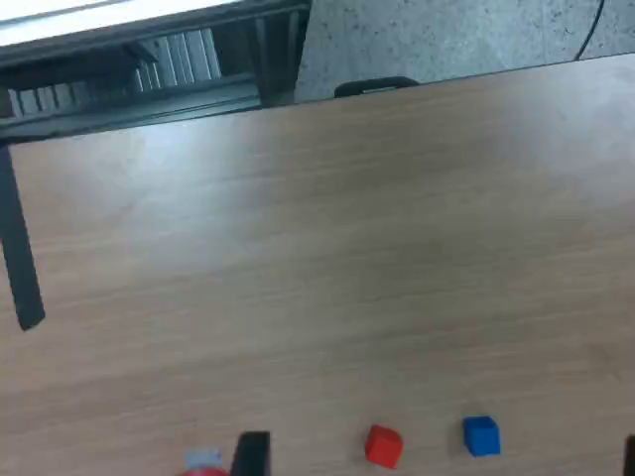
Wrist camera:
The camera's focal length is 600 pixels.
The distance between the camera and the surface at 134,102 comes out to 104.8 centimetres.
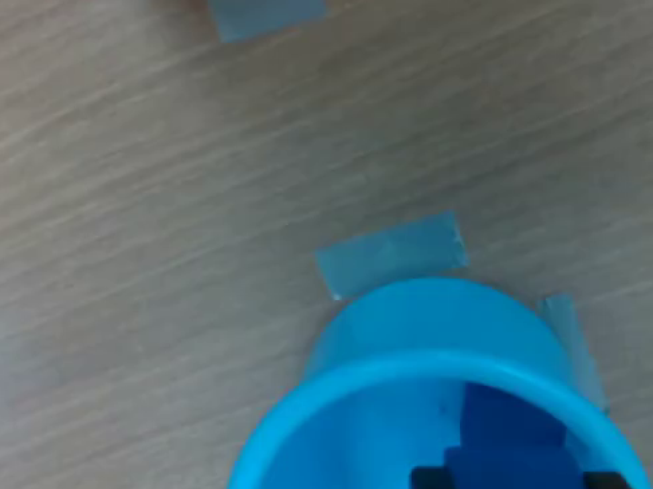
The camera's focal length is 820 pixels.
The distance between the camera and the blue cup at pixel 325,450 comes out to 25.1 centimetres.
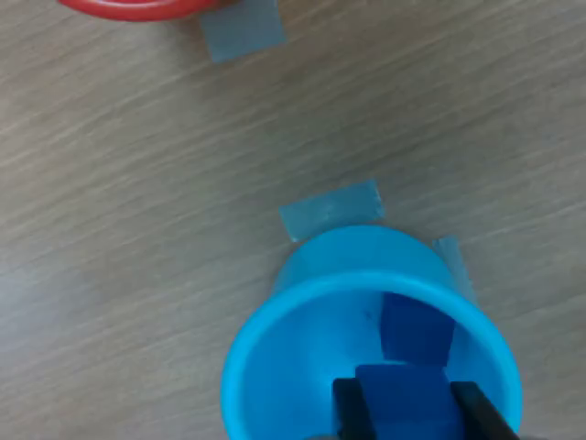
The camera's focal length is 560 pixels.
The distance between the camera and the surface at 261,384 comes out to 21.8 centimetres.
